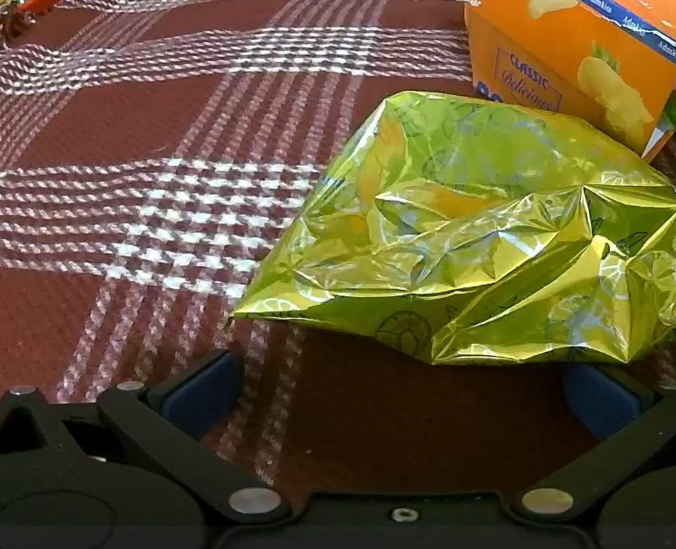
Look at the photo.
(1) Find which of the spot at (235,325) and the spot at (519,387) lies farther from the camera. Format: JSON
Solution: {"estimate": "spot at (235,325)"}
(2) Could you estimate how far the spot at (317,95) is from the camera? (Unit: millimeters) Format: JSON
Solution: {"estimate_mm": 260}
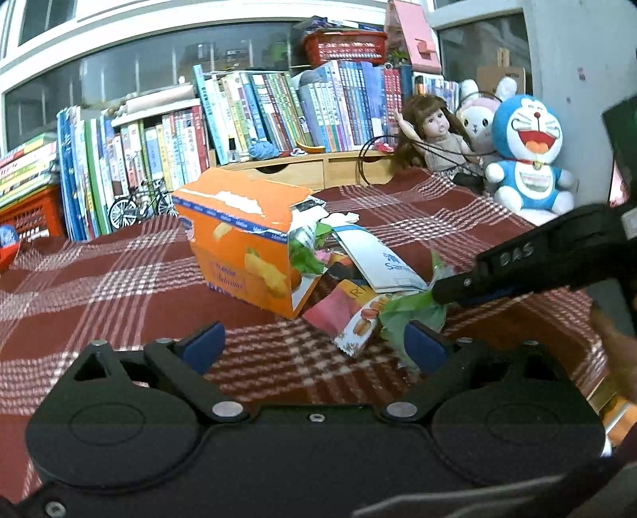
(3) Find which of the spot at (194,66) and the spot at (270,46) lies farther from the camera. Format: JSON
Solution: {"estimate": "spot at (270,46)"}
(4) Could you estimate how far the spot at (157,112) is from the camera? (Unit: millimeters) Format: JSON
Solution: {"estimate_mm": 510}
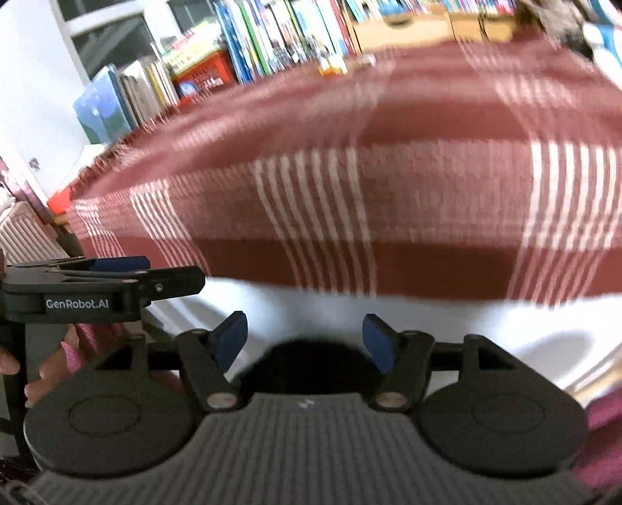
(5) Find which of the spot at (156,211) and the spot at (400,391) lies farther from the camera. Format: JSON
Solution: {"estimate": "spot at (156,211)"}
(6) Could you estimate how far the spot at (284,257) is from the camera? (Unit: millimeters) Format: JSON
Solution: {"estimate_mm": 277}
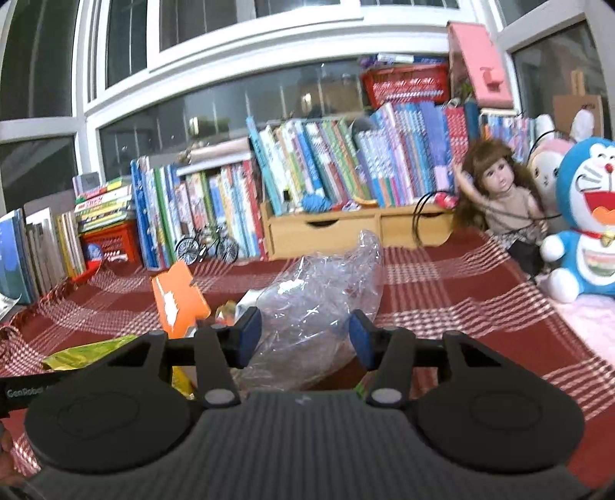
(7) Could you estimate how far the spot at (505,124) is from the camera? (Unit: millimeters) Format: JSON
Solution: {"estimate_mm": 457}
